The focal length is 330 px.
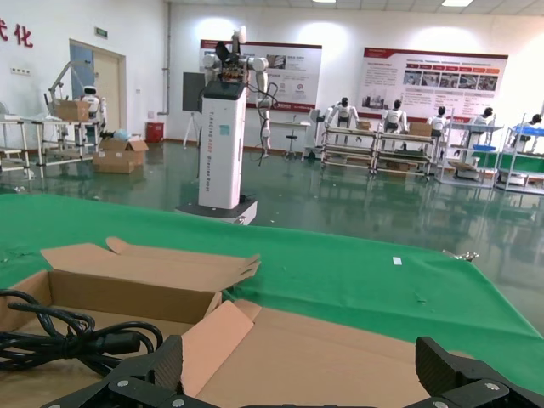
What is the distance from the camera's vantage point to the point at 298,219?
3362mm

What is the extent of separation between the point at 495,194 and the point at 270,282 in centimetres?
550.7

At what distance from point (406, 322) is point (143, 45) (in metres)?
7.13

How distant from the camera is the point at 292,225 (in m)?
3.18

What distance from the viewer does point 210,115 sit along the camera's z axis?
2.43 metres

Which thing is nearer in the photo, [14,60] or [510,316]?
[510,316]

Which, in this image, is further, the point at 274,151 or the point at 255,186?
the point at 274,151

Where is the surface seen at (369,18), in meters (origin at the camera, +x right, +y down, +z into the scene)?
(1.698, -3.340, 5.871)

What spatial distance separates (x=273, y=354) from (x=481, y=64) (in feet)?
22.53

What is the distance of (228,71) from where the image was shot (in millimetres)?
2502

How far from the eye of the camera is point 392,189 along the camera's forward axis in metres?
4.83

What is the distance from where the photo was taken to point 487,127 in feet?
17.15

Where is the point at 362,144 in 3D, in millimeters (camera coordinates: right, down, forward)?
(1563, -1077, 5871)

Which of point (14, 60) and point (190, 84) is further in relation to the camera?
point (190, 84)

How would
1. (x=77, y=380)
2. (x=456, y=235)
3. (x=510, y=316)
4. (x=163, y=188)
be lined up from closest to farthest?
(x=77, y=380) → (x=510, y=316) → (x=456, y=235) → (x=163, y=188)

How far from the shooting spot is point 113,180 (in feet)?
13.83

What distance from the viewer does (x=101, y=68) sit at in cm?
563.3

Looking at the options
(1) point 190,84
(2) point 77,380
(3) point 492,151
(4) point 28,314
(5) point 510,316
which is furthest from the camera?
(1) point 190,84

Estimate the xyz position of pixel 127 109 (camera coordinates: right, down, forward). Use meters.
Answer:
(-2.742, -1.820, 6.223)

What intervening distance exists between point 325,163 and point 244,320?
5.75 metres

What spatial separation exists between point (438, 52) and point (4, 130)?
670.7 cm

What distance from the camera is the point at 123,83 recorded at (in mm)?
6056

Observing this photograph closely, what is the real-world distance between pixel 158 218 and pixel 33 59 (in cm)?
526.9
